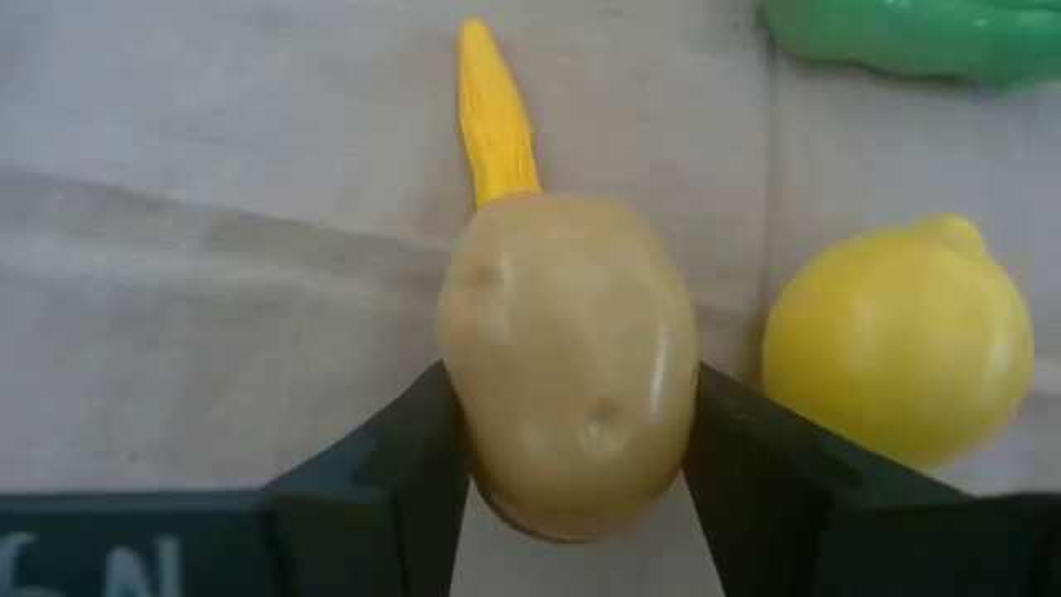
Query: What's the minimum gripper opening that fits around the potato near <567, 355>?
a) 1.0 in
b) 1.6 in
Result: b)
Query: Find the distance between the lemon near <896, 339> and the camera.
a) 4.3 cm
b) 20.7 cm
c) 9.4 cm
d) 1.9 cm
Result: c)
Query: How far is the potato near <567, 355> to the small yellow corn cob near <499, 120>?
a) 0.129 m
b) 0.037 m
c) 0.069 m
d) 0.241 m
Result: c)
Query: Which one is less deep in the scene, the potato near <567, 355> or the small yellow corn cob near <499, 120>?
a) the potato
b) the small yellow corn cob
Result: a)
